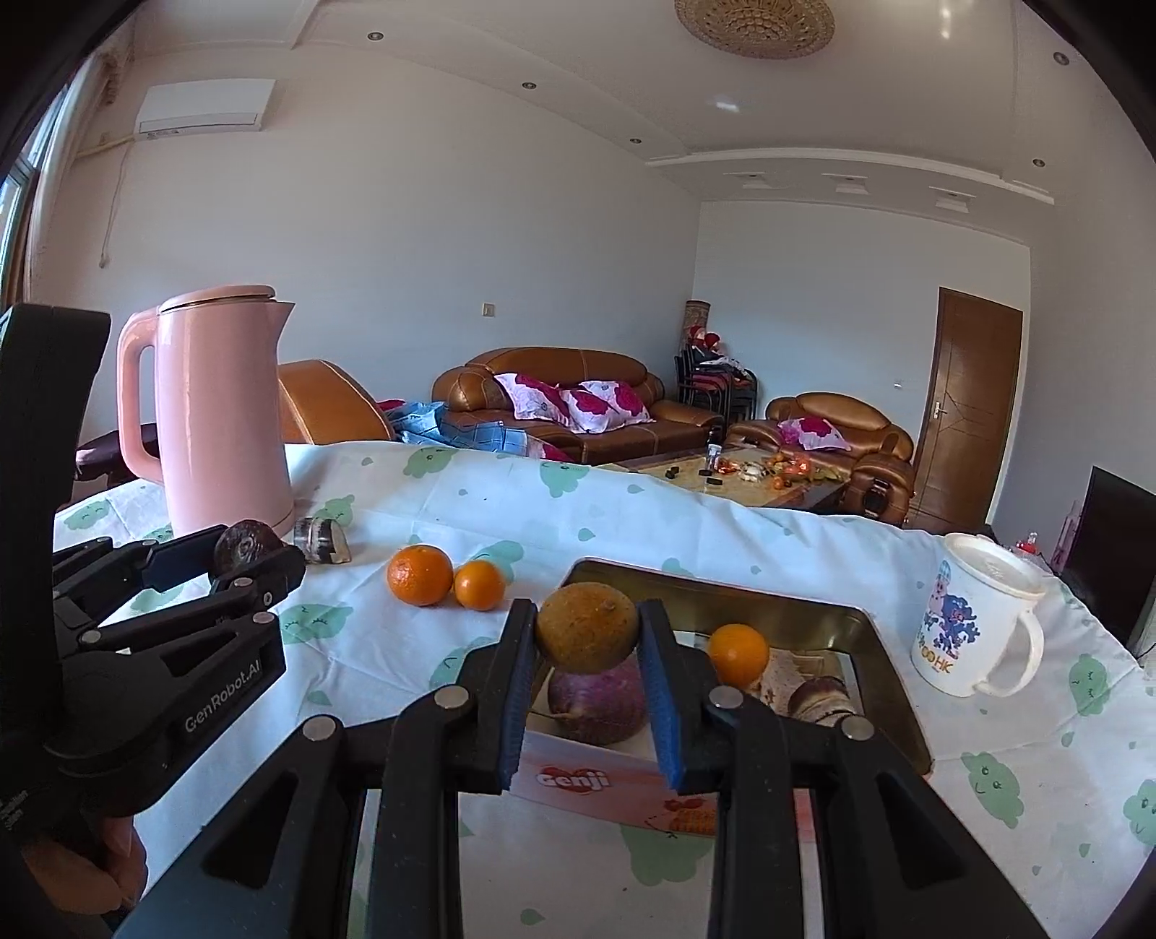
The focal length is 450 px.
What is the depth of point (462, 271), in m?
2.568
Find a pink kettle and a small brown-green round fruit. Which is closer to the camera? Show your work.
Pink kettle: pixel (222, 471), depth ≈ 28.5 cm
Small brown-green round fruit: pixel (587, 624), depth ≈ 10.7 cm
Compare the depths: 10.7 < 28.5
Closer to the camera: small brown-green round fruit
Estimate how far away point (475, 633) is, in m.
0.271
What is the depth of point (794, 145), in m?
2.435
